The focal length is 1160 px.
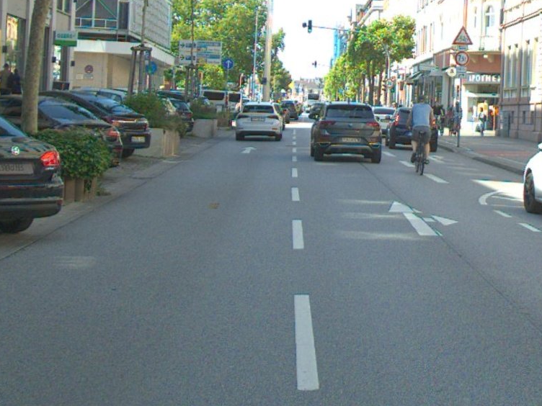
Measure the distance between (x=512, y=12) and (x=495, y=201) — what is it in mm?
43152

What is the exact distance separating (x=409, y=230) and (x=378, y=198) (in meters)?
4.86

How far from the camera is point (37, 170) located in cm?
1272

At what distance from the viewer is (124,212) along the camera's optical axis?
16.6m

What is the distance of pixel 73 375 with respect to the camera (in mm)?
6735

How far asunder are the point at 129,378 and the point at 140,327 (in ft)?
4.64

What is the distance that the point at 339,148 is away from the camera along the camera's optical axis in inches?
1186

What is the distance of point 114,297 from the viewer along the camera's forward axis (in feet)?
30.6

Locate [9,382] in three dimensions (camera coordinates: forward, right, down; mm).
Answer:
(6672, -1422, 929)

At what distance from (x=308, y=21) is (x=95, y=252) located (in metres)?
67.2

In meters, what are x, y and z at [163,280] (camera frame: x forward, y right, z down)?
(10.32, -0.92, 0.63)

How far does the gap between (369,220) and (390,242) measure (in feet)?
7.68

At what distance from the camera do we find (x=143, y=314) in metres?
8.66

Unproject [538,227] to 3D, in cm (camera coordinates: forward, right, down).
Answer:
(1528, 354, 33)

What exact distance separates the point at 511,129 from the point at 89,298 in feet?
171

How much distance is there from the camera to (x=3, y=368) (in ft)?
22.6

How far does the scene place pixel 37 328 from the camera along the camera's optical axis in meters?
8.14

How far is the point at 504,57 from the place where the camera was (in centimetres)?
6234
